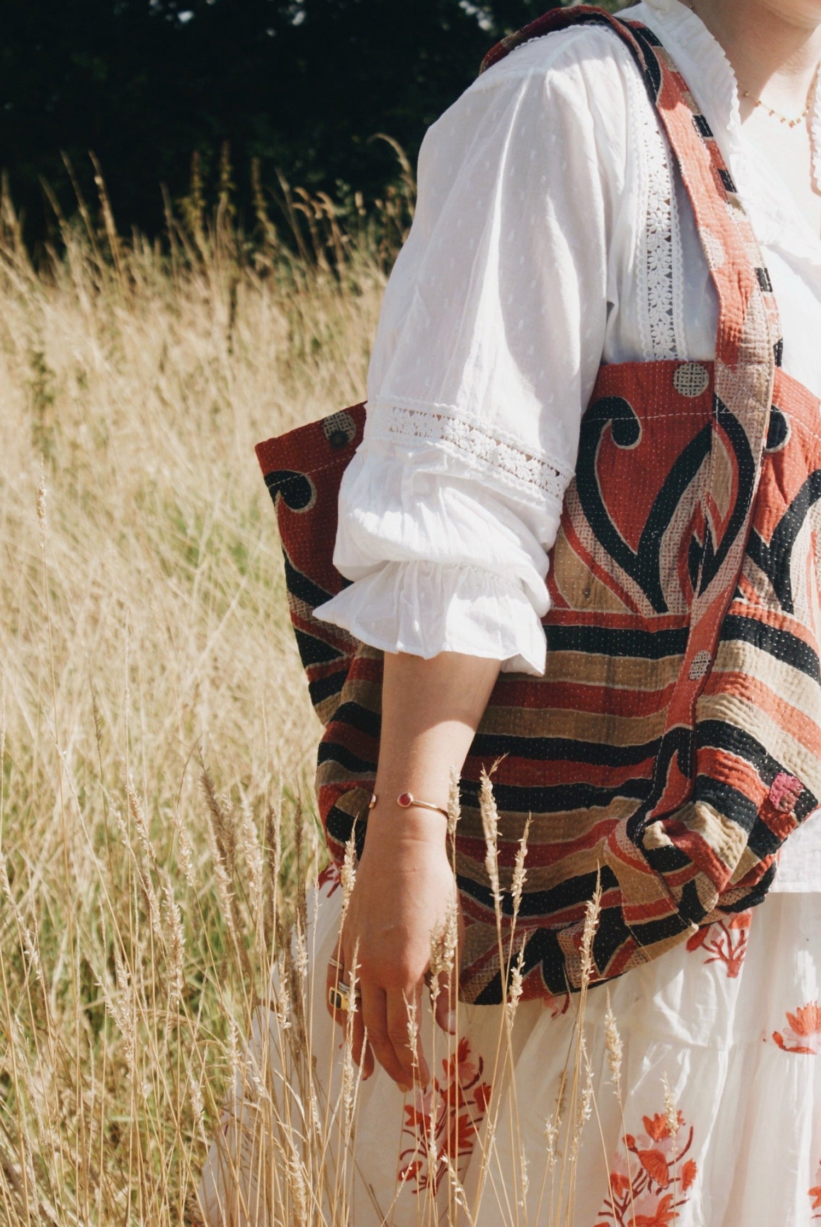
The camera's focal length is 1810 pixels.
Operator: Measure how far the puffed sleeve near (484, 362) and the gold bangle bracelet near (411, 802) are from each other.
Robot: 0.32 m
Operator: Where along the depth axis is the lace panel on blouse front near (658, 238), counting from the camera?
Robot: 1.32 m
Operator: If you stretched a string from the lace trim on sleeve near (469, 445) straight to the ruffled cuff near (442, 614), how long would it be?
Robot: 0.12 m
